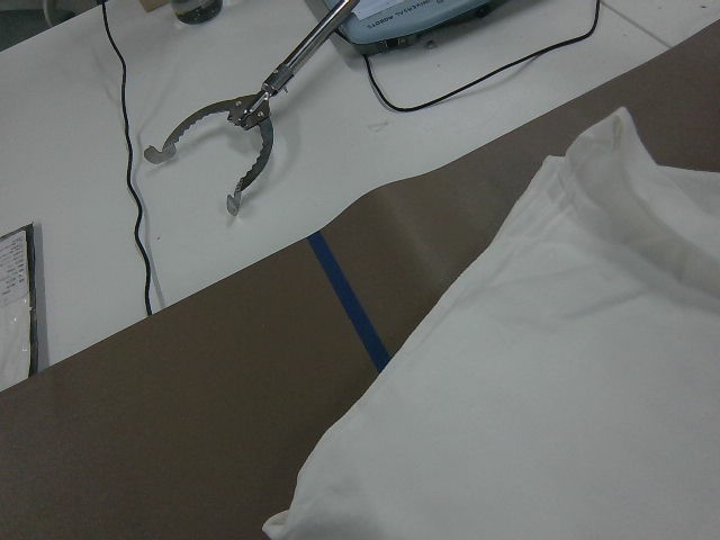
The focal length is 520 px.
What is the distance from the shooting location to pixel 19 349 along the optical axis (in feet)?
1.58

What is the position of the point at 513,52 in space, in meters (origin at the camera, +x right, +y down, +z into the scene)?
(0.165, -0.238, 0.563)

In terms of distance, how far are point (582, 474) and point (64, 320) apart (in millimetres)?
459

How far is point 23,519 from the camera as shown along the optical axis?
29.1 cm

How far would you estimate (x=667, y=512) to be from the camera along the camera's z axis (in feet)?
0.76

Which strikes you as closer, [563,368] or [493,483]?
[493,483]

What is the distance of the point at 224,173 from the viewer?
1.818 ft

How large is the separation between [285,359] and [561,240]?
7.07 inches

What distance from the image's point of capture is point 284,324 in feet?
1.06

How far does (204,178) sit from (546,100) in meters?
0.36

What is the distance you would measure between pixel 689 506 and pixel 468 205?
0.20 m

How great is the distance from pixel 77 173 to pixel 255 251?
275 mm

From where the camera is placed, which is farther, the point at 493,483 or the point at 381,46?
the point at 381,46

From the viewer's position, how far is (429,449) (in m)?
0.26

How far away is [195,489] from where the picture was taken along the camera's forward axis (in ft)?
0.92

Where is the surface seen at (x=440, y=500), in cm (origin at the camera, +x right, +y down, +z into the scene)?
(3.8, 10.9, 25.1)

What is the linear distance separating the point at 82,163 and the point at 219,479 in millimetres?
479

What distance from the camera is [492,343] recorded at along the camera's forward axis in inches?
11.39

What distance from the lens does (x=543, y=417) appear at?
0.863 feet

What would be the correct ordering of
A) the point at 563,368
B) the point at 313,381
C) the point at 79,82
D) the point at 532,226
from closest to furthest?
the point at 563,368 < the point at 313,381 < the point at 532,226 < the point at 79,82

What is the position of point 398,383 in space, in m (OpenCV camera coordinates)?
(0.020, 0.059, 0.280)

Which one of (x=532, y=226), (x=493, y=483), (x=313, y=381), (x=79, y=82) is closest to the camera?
(x=493, y=483)

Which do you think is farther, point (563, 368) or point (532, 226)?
point (532, 226)
